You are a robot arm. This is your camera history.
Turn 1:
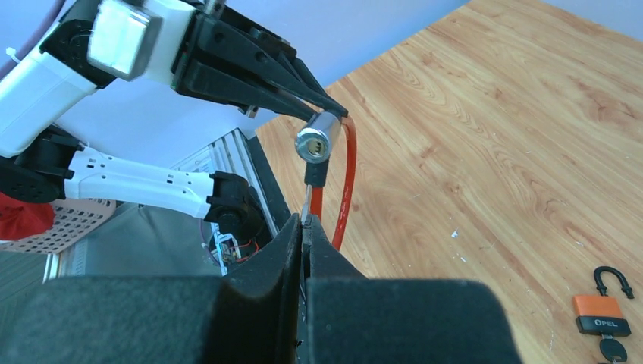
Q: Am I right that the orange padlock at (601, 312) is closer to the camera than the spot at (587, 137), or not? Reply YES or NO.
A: YES
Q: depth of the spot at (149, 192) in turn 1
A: 479 mm
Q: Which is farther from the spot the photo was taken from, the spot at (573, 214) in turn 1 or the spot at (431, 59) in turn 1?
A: the spot at (431, 59) in turn 1
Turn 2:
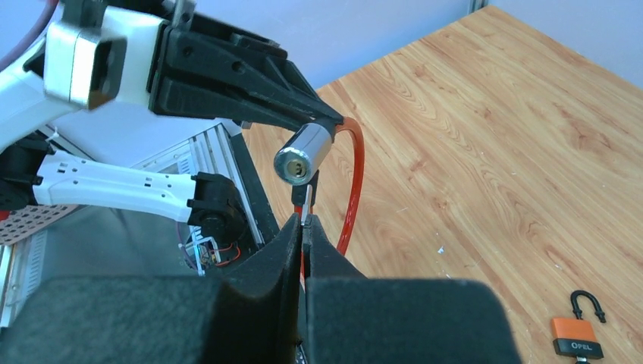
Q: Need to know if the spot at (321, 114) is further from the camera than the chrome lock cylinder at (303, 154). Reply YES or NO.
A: YES
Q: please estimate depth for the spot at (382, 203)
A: 586 mm
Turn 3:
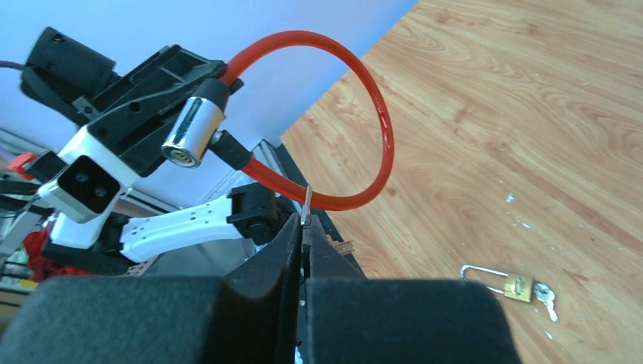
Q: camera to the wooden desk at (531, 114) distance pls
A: 467 mm
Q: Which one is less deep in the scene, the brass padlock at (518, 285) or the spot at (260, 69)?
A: the brass padlock at (518, 285)
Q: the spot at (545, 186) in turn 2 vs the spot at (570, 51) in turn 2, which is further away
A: the spot at (570, 51) in turn 2
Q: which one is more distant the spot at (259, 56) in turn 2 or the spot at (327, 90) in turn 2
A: the spot at (327, 90) in turn 2
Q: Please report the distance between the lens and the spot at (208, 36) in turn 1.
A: 219 mm
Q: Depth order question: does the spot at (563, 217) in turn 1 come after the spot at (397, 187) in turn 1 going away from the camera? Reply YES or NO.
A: NO
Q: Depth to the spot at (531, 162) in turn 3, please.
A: 437 mm
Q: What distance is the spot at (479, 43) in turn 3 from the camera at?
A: 579 mm
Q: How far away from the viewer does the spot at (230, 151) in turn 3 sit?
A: 216 mm
